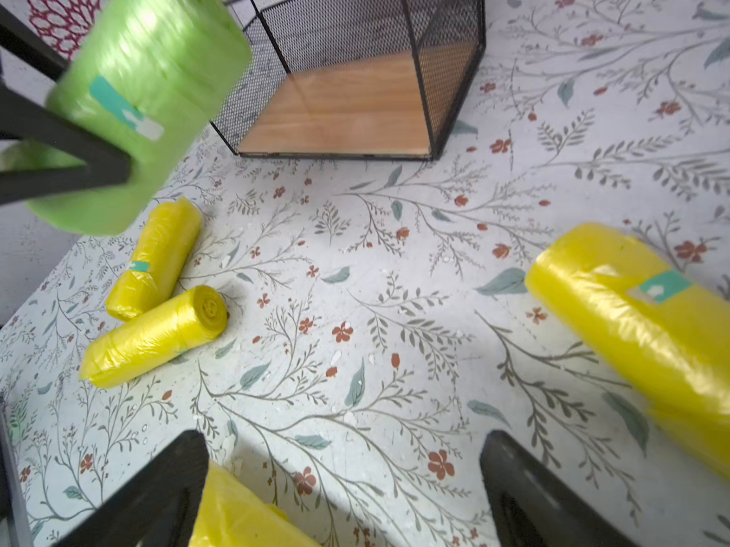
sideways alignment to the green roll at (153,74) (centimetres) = left by 8.7
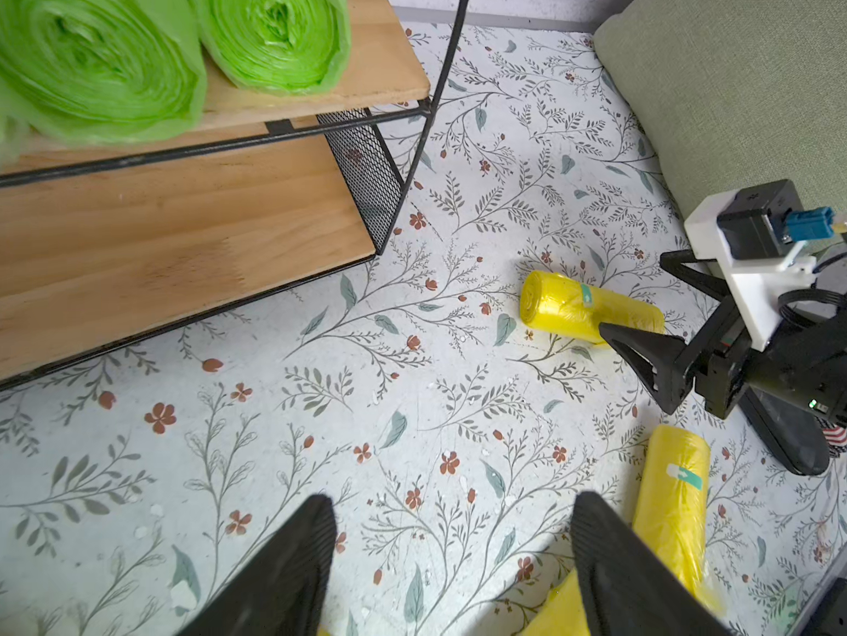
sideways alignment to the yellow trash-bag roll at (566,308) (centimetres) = right by 9.2
